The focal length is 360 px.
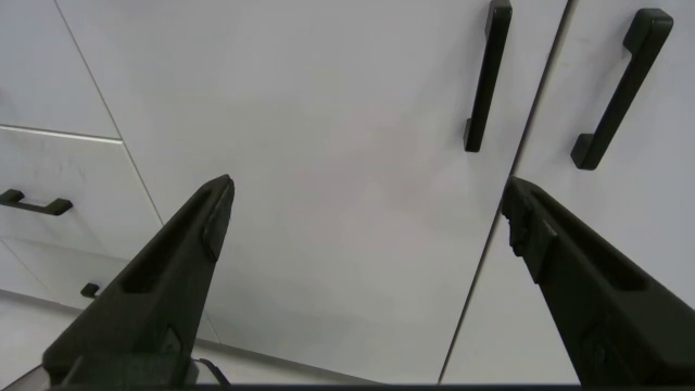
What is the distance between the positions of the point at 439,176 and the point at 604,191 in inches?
4.95

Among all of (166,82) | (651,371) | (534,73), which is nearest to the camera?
(651,371)

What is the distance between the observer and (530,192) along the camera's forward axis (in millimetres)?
111

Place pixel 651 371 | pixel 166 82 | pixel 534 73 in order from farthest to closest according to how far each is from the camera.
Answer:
pixel 166 82 > pixel 534 73 > pixel 651 371

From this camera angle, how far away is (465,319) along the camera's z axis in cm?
41.6

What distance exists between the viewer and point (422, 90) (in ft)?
0.89

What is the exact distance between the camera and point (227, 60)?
0.30 m

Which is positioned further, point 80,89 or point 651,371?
point 80,89

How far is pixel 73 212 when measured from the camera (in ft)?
1.74

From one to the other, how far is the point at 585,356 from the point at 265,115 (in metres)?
0.30

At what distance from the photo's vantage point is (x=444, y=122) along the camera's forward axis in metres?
0.28

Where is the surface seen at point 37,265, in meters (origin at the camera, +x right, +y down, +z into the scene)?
(-0.606, 0.139, 0.697)

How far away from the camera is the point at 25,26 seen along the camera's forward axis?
1.070ft

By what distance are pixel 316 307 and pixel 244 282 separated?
10.7cm

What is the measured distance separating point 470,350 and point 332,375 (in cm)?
25.8

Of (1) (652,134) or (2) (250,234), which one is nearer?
(1) (652,134)

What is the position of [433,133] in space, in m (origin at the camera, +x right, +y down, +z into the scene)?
(0.072, -0.050, 0.288)

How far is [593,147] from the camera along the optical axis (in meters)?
0.24

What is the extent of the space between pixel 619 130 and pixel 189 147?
37.8cm

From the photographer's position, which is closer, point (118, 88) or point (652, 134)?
point (652, 134)

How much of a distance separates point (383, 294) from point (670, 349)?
0.38m

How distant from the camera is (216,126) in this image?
34.7 cm

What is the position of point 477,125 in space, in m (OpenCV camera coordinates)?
(0.093, -0.049, 0.250)
